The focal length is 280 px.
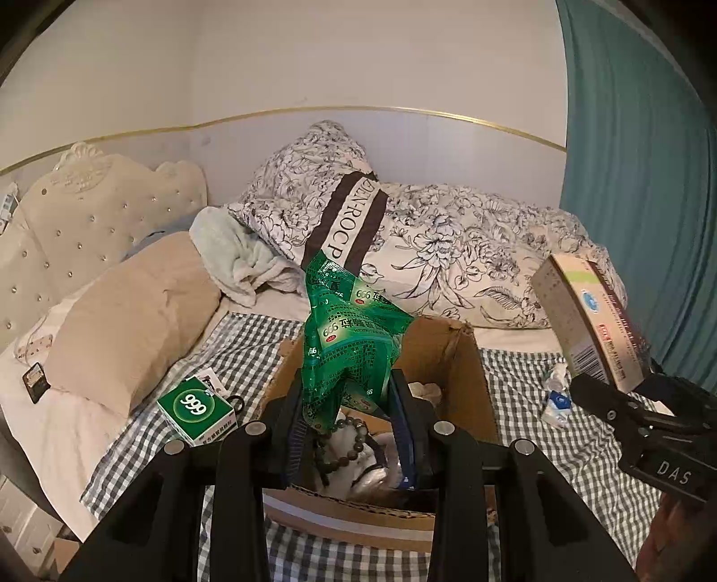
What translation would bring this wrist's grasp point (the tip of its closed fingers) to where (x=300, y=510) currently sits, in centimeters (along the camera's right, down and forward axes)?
(-4.0, 13.8, 5.7)

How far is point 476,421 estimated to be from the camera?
0.27 m

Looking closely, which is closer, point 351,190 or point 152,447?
point 152,447

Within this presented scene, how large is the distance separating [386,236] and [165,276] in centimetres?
51.9

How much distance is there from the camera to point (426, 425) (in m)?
0.08

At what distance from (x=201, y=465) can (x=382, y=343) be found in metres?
0.08

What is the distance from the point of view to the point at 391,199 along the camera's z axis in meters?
0.66

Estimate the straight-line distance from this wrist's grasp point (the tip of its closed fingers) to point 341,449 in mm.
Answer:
195

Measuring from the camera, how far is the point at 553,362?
0.48 meters

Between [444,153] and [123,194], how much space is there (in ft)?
4.83

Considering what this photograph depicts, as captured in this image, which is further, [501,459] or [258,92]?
[258,92]

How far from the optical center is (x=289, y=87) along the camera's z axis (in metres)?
1.04

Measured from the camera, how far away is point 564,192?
1.00 metres

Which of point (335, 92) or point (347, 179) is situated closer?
point (347, 179)

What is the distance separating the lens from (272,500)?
197 millimetres

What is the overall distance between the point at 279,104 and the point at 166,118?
26.21 inches

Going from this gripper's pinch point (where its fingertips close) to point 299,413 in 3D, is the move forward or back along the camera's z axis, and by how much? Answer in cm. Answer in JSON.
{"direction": "back", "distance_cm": 4.0}

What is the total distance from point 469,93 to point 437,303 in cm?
107.6

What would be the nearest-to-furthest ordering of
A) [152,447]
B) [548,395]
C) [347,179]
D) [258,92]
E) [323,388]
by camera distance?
[323,388] < [152,447] < [548,395] < [347,179] < [258,92]

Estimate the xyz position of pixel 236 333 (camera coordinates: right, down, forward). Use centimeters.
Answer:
(-24.1, 5.6, 56.5)

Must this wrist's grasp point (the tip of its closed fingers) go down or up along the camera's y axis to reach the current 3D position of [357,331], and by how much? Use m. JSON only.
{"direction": "up", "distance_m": 0.024}

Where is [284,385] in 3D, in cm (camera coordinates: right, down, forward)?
(-7.0, 8.6, 29.1)

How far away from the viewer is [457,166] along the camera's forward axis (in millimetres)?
1089

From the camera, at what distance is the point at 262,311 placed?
65.7cm

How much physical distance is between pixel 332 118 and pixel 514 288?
1.11 metres

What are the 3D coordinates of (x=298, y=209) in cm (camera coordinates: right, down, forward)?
(-12.4, -24.6, 65.7)

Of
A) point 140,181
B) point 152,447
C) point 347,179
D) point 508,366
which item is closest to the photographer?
point 152,447
